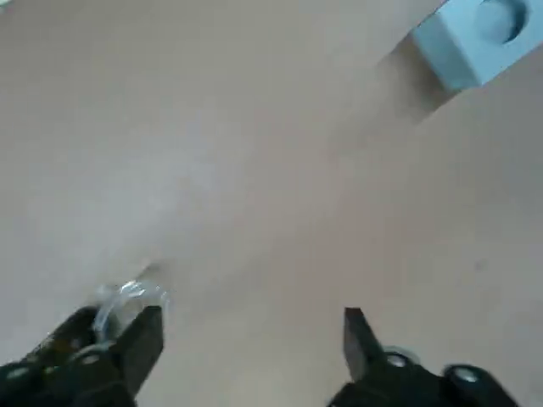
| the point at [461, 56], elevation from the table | 2.2 inches |
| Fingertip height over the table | 13.3 inches |
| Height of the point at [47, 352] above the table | 5.2 inches |
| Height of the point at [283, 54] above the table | 0.0 inches |
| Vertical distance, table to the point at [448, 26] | 2.4 inches |
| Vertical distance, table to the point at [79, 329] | 3.2 inches |
